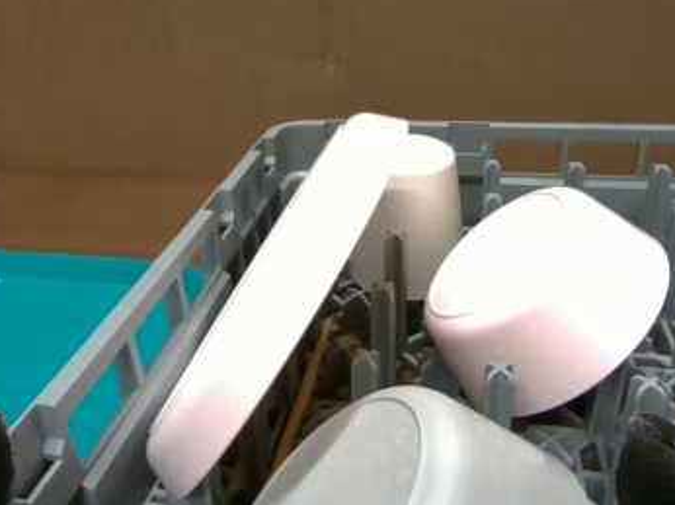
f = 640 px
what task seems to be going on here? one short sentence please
it looks like dishes are being loaded into or unloaded from a dish rack.

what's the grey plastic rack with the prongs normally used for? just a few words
holding dishes for washing

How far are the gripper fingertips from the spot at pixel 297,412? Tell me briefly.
Estimated at 0.241 m.

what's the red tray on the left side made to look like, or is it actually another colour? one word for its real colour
turquoise

